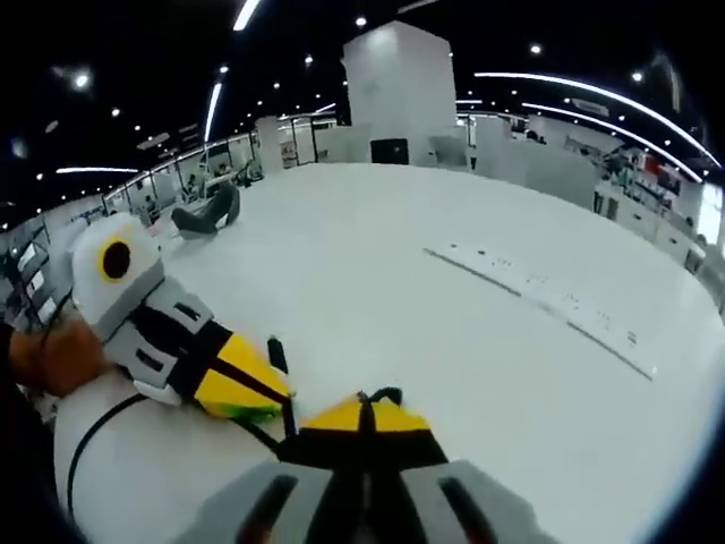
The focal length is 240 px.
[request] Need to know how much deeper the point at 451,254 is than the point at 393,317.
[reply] 7 cm
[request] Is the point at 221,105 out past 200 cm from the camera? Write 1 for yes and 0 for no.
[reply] 1
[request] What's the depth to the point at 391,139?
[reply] 216 cm
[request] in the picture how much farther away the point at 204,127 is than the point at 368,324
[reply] 364 cm
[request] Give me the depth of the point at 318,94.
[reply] 423 cm
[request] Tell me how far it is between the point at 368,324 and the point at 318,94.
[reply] 622 cm
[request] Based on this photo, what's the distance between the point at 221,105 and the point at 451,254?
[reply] 593 cm
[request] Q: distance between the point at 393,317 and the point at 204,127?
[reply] 661 cm
